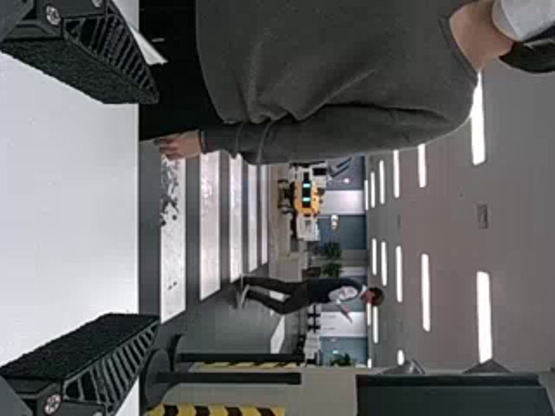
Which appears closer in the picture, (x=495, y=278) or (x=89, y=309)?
(x=89, y=309)

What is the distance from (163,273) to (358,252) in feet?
23.050

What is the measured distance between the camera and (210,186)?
3.437m

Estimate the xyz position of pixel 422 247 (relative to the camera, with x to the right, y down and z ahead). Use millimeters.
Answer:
(2517, 678, 6415)

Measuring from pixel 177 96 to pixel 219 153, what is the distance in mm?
2970

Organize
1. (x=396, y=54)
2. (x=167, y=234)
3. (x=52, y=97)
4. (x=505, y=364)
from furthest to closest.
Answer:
(x=505, y=364)
(x=167, y=234)
(x=396, y=54)
(x=52, y=97)

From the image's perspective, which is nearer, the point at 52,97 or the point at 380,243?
the point at 52,97

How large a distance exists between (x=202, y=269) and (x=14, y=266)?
282.6 centimetres

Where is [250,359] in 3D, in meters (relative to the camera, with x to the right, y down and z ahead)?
(-0.178, 1.023, 2.548)

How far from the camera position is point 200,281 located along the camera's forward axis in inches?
123.17

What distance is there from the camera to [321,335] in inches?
407.79

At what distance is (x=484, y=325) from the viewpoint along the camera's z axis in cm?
380.3

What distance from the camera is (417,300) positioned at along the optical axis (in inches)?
269.43

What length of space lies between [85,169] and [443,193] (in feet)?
17.473

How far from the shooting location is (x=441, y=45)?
683 millimetres

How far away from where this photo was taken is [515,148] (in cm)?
313.6

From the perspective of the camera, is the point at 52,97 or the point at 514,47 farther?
the point at 514,47

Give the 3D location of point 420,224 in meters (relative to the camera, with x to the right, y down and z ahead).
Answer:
(2.512, 0.289, 6.481)

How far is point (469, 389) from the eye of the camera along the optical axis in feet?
4.614

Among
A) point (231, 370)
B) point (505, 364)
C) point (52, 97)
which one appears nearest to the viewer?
point (52, 97)

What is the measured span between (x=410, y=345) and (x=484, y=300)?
3.978 metres

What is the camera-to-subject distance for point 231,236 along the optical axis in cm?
409.0

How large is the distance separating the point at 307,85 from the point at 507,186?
10.841 ft
